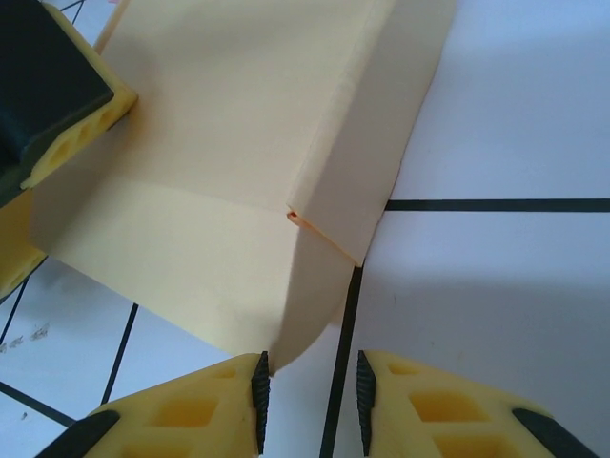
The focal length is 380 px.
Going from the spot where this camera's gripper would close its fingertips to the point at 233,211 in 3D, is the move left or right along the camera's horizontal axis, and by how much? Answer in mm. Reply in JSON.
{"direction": "left", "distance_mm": 22}

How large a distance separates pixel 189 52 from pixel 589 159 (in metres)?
0.136

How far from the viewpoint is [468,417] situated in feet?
0.211

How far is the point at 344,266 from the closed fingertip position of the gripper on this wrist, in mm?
34

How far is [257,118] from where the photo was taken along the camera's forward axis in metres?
0.112

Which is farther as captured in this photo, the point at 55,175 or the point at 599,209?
the point at 55,175

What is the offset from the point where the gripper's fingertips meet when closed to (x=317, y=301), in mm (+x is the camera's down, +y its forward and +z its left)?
(-15, 15, -2)

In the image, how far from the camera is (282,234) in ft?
0.319

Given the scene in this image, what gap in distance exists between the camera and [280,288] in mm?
97

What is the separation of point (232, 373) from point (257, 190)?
48 mm

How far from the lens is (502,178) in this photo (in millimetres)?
110

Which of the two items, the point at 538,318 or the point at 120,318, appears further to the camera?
the point at 120,318

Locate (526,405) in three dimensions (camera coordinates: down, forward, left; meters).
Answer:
(0.029, 0.064, -0.038)

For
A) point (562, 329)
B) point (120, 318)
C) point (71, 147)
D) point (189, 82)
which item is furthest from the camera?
point (120, 318)

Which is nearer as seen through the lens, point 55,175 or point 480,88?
point 480,88

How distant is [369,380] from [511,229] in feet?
0.198

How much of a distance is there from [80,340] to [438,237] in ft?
0.541

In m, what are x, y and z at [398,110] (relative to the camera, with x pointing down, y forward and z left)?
(-0.039, 0.120, -0.030)

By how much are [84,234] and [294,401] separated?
10.5 centimetres

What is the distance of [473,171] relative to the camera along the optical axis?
0.115 meters

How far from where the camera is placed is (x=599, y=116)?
0.104 meters

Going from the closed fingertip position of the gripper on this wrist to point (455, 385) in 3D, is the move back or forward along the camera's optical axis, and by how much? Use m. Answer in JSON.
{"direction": "back", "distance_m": 0.022}

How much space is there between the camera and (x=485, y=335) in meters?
0.099

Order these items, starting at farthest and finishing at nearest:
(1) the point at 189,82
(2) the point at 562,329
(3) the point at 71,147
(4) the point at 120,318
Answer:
(4) the point at 120,318, (1) the point at 189,82, (3) the point at 71,147, (2) the point at 562,329

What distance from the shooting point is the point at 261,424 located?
0.083 meters

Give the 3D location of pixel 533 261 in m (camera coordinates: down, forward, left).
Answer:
(0.008, 0.099, -0.061)
